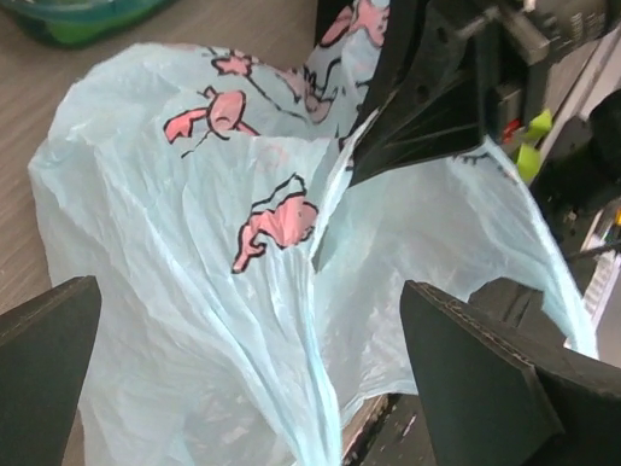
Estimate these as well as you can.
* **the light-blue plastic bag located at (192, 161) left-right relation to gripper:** Left.
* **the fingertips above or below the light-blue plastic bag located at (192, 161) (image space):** Below.
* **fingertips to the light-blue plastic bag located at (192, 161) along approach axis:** 11.7 cm.
